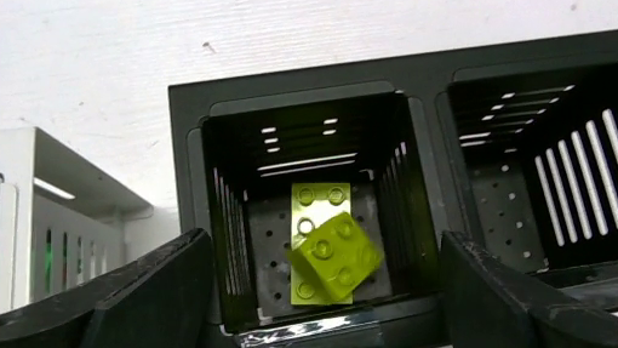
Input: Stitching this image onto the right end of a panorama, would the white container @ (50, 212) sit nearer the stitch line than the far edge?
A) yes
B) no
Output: A
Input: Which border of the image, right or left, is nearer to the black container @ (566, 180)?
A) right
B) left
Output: A
